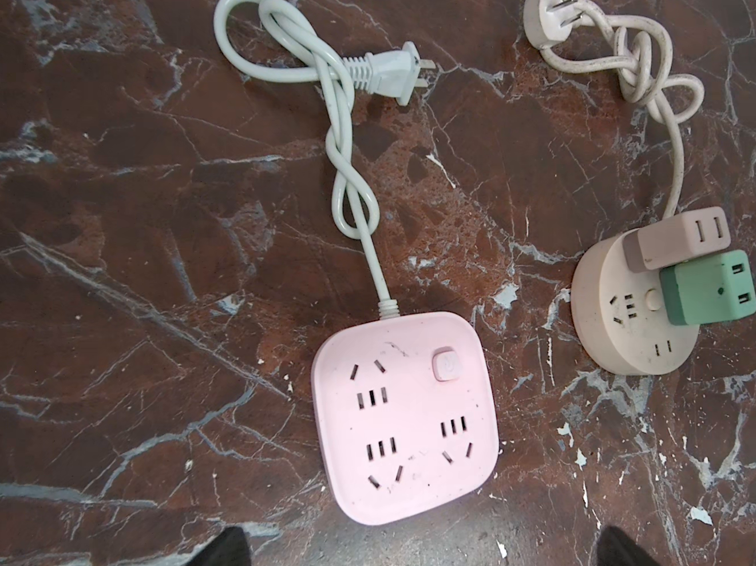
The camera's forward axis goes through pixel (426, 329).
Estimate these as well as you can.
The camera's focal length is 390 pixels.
Relative to the camera, where is the green plug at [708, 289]? Axes are x right, y down, z forward; units are centimetres.
(18.5, -2.6, 25.1)

Give the 3D coordinates of the pink adapter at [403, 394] relative to the camera origin, in centimetres, with the axis convention x right, y down, z forward.
(-1.2, 3.1, 20.7)

Compute the position of the round beige socket hub relative to the camera in centimetres. Axis convention: x right, y down, z forward.
(14.3, 0.6, 26.8)

